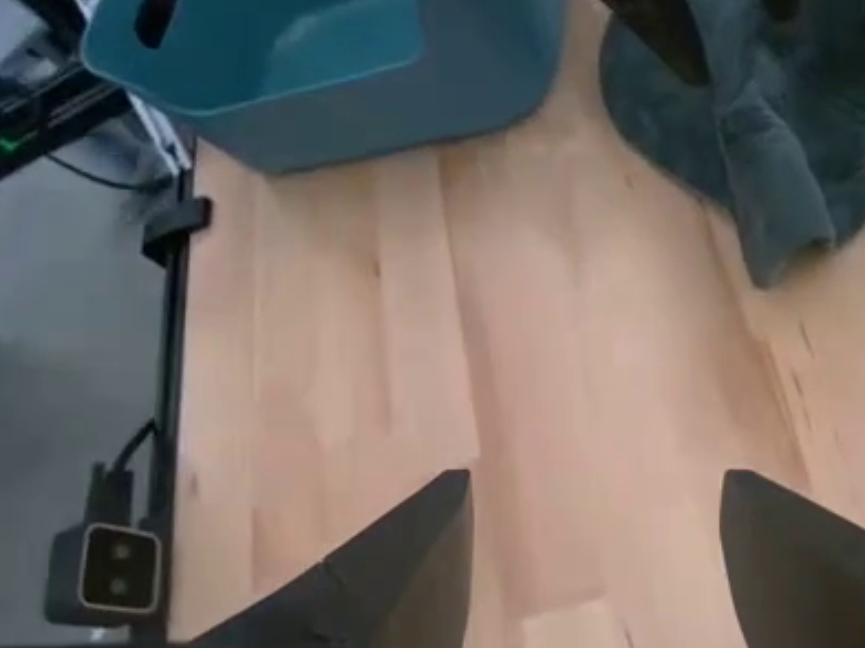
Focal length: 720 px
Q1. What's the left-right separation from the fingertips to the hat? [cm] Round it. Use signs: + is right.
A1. 14

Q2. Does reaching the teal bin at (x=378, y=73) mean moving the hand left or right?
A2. left

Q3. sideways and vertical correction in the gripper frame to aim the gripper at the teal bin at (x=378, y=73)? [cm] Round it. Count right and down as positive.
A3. (-10, -8)

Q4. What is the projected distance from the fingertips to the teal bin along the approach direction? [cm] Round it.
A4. 32

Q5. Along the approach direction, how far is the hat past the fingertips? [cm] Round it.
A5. 27

